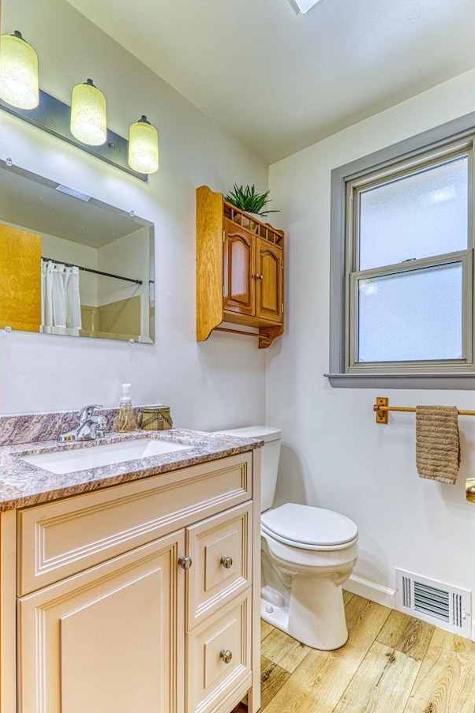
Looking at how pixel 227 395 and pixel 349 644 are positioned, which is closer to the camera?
pixel 349 644

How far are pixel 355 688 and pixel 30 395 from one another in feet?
5.08

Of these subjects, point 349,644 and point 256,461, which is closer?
point 256,461

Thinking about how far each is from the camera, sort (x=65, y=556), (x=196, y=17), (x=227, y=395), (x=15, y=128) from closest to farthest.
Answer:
(x=65, y=556) → (x=15, y=128) → (x=196, y=17) → (x=227, y=395)

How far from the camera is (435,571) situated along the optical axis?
1.59 meters

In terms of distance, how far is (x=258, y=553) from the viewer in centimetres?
116

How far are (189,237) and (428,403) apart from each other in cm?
141

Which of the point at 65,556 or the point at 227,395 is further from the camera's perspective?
the point at 227,395

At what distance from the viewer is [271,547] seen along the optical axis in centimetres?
147

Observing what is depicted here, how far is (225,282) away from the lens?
1686mm

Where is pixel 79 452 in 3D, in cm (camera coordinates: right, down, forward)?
(-51, 31, 110)

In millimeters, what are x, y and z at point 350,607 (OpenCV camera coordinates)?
(564, 1253, 1692)

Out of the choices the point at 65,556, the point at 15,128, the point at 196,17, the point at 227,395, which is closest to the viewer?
the point at 65,556

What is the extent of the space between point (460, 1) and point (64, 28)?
1442mm

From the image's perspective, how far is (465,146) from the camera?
1.66 m

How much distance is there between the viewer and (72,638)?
2.19 ft

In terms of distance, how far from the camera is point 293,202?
218 centimetres

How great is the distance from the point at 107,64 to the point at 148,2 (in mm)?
259

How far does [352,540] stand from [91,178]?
178 cm

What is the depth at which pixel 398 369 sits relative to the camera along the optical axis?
5.85ft

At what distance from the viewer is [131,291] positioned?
1474 millimetres

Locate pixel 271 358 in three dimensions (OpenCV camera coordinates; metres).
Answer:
(0.22, 0.02, 2.24)

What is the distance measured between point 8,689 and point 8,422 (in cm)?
69
